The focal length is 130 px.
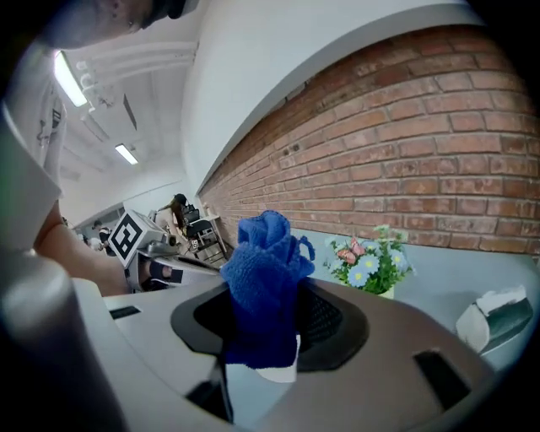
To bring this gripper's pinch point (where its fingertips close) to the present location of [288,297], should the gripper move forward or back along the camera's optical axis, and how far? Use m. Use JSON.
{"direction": "back", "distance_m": 0.031}

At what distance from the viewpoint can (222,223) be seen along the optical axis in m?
2.166

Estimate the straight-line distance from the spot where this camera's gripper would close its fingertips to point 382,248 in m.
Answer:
0.228

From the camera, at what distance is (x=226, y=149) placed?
3.054ft

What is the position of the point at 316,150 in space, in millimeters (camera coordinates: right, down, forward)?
(206, -277, 506)

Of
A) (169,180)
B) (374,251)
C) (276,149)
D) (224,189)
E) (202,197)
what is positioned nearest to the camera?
(374,251)

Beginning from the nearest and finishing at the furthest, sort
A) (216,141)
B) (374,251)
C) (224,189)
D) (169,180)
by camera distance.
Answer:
(374,251) → (216,141) → (224,189) → (169,180)

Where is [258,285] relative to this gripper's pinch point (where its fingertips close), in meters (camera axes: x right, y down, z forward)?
(0.001, -0.011, -0.038)

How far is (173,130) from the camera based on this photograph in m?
2.307

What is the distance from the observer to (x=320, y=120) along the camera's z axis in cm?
43.7

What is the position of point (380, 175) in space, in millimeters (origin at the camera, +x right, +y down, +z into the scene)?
(381, -131, 347)

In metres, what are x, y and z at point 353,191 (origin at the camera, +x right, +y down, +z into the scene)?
(0.328, -0.087, 0.447)

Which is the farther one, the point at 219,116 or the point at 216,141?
the point at 216,141

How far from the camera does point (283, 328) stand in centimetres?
7.1

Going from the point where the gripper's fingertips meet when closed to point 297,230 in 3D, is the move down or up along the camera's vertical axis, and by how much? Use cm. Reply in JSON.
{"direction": "down", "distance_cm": 4.9}

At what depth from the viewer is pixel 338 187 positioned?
48.9cm

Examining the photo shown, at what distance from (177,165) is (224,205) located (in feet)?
10.231

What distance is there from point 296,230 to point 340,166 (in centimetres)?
44.6

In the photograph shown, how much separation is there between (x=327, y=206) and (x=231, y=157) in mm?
976

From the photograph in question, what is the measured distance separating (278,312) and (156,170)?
4.757 meters

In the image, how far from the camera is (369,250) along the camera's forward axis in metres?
0.198

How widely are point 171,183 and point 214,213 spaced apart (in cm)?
236.6

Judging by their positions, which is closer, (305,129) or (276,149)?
(305,129)

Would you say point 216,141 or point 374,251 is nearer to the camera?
point 374,251

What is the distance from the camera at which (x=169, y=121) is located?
195.2 cm

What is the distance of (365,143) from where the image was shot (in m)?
0.348

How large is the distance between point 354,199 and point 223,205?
167.5 centimetres
